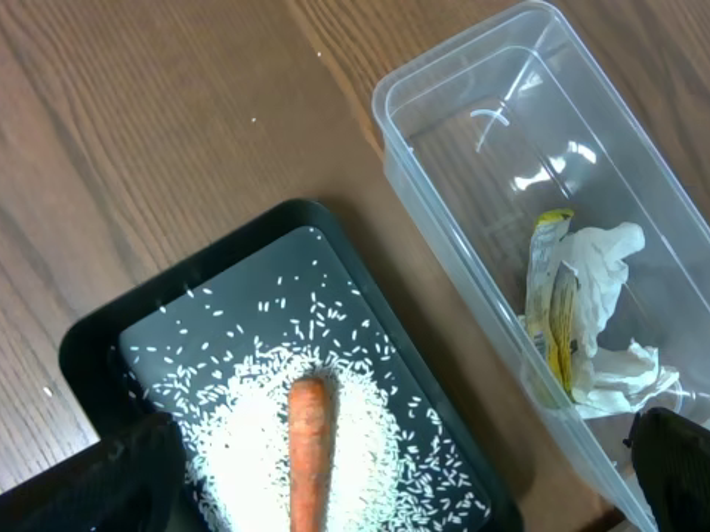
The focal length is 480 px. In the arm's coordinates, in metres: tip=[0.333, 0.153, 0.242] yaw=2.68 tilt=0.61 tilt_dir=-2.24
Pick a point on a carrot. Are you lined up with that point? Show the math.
Carrot: pixel (309, 413)
Where the gripper would land if it went straight down: (349, 363)
Error right in the image ≈ -0.026 m
Error up in the image ≈ -0.031 m
Image right, in the arm's axes = (cos(yaw), sin(yaw)) = (cos(2.68), sin(2.68)) = (-0.895, 0.445)
Image up, in the arm's axes = (-sin(yaw), cos(yaw)) = (-0.445, -0.895)
Move = error right · image right + error up · image up = -0.026 · (-0.895, 0.445) + (-0.031) · (-0.445, -0.895) = (0.037, 0.016) m
Target = tip + move = (0.333, 0.153) + (0.037, 0.016) = (0.370, 0.169) m
Distance to move = √(0.037² + 0.016²) = 0.040 m
Lined up (within 0.02 m)? 0.040 ≥ 0.02, so no
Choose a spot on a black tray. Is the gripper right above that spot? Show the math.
Black tray: pixel (99, 367)
Where the gripper would land if it went straight down: (349, 363)
Error right in the image ≈ -0.166 m
Error up in the image ≈ -0.003 m
Image right, in the arm's axes = (cos(yaw), sin(yaw)) = (cos(2.68), sin(2.68)) = (-0.895, 0.445)
Image up, in the arm's axes = (-sin(yaw), cos(yaw)) = (-0.445, -0.895)
Move = error right · image right + error up · image up = -0.166 · (-0.895, 0.445) + (-0.003) · (-0.445, -0.895) = (0.150, -0.071) m
Target = tip + move = (0.333, 0.153) + (0.150, -0.071) = (0.483, 0.082) m
Distance to move = √(0.150² + (-0.071)²) = 0.166 m
Lined up (within 0.02 m)? 0.166 ≥ 0.02, so no
